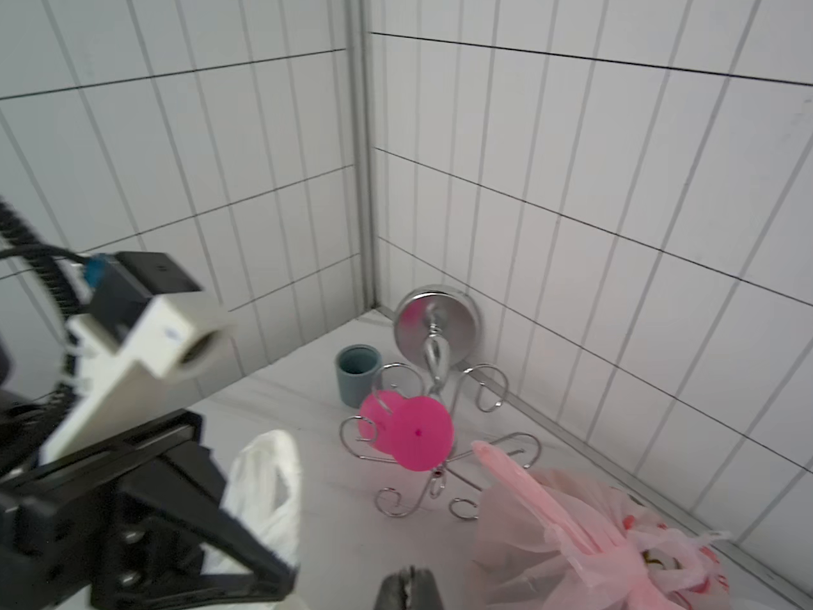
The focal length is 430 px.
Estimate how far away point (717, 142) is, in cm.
40.8
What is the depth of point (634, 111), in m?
0.452
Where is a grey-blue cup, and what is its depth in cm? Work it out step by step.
Pixel: (360, 360)
Opposite edges: (342, 401), (365, 344)
Span in pixels = sqrt((365 - 342)^2 + (401 - 344)^2) = 61 px
True span ≈ 9.7 cm
Depth = focal length * true span / span in pixels = 430 * 9.7 / 61 = 68.4 cm
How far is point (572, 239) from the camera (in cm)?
56.0
